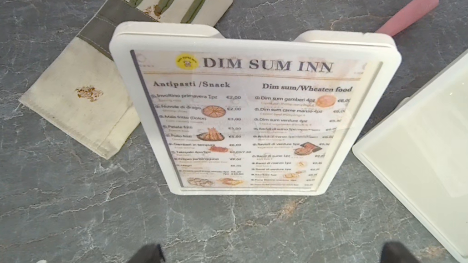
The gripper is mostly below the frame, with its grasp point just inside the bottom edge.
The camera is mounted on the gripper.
The white plastic menu holder at column 254, row 112 lies roughly five inches from the fingertips.
